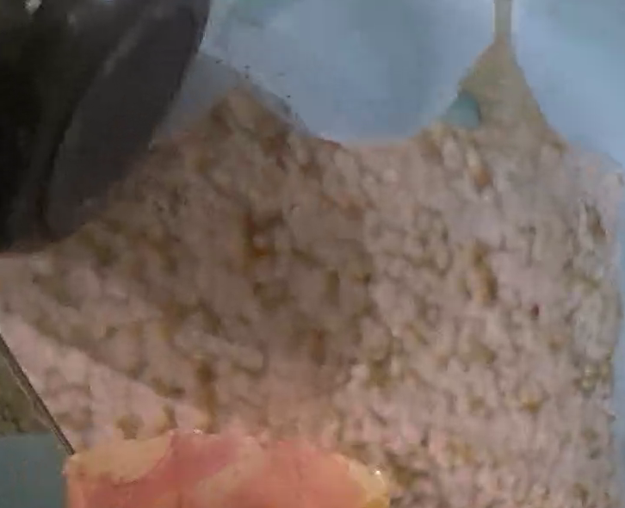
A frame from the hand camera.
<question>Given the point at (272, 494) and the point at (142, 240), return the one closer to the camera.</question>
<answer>The point at (272, 494)</answer>
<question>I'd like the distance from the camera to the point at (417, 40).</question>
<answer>Around 12.4 cm</answer>
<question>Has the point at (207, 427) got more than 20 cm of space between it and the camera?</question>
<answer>No</answer>
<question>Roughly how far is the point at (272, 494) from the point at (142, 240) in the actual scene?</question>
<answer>Around 6.1 cm</answer>
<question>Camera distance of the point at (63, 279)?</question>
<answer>Around 11.0 cm</answer>
